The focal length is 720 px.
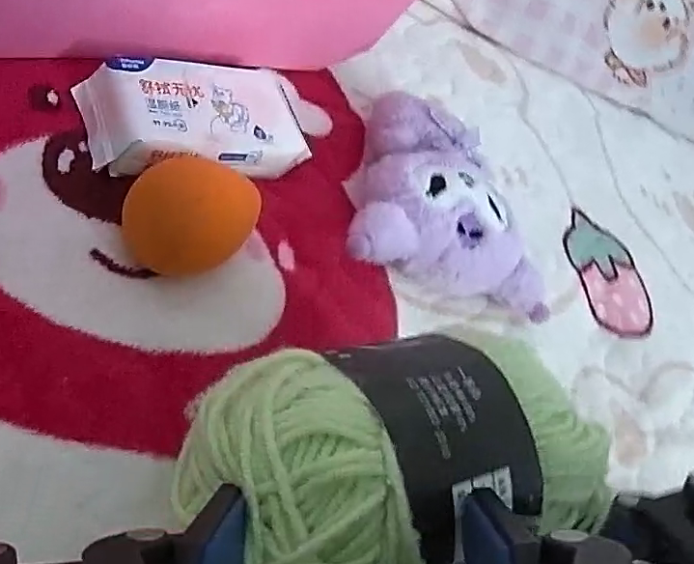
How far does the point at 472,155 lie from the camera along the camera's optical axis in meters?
0.32

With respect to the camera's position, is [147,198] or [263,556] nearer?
[263,556]

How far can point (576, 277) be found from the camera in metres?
0.37

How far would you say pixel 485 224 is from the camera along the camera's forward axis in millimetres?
302

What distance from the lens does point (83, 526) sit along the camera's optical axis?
18.2cm

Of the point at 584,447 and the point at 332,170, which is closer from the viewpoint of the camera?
the point at 584,447

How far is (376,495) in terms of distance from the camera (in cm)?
14.8

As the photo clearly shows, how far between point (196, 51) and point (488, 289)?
16.0 cm

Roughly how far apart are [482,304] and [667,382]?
135 mm

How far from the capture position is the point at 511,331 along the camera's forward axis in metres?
0.33

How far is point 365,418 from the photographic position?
157 mm

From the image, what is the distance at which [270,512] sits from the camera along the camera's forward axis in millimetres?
140

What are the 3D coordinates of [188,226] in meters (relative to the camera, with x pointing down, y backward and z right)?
(-0.018, -0.225, -0.050)

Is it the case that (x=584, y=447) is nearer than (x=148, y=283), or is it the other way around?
(x=584, y=447)

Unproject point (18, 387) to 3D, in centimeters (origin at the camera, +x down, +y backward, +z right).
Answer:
(2.9, -19.2, -9.4)

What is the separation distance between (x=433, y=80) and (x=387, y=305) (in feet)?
0.52

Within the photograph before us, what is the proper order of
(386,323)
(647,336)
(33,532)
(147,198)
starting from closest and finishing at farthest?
(33,532), (147,198), (386,323), (647,336)

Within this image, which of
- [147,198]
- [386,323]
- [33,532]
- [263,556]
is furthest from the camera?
[386,323]

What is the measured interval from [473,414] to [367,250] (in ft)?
0.37

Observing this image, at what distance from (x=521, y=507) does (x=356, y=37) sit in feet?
0.74

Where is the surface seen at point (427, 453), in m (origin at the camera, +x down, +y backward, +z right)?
(0.038, -0.158, 0.018)

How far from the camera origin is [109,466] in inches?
7.69

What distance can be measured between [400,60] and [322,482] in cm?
28.4
